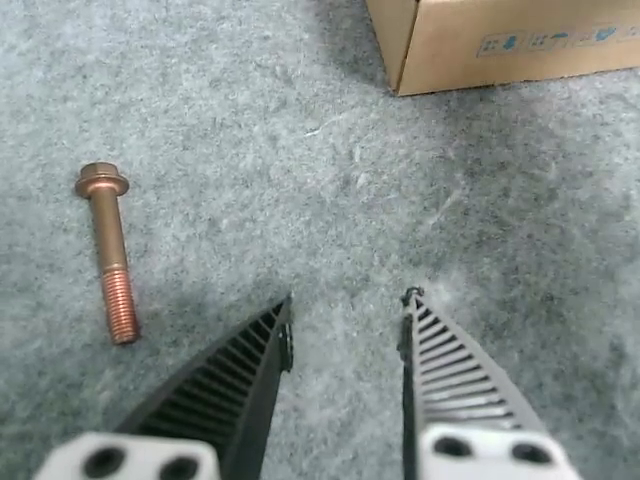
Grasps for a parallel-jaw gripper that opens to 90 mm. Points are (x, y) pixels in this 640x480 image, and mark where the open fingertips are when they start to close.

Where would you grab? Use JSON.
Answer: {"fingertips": [[73, 268], [157, 239]]}

